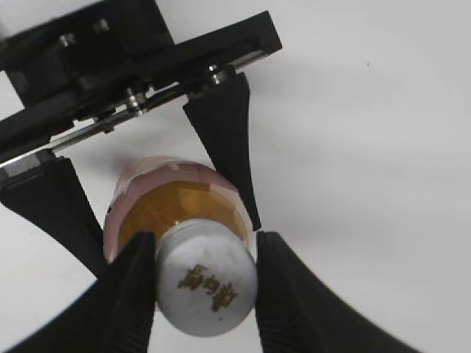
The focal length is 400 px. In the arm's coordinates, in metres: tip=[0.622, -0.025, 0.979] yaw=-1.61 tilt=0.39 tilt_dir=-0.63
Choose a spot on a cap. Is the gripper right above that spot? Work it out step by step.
Cap: at (208, 282)
Spot straight below the gripper: (207, 265)
Gap right in the image ≈ -0.003 m
Gap up in the image ≈ 0.000 m
Image right, in the arm's axes = (cos(yaw), sin(yaw)) = (cos(-1.61), sin(-1.61)) = (-0.039, -0.999)
Image up, in the arm's axes = (-sin(yaw), cos(yaw)) = (0.999, -0.039)
Move = gap right · image right + gap up · image up = -0.003 · (-0.039, -0.999) + 0.000 · (0.999, -0.039) = (0.000, 0.003) m
Target = tip + move = (0.622, -0.025) + (0.000, 0.003) = (0.622, -0.022) m
Distance to move = √(0.000² + 0.003²) = 0.003 m
Lined up (within 0.02 m)? 0.003 < 0.02, so yes
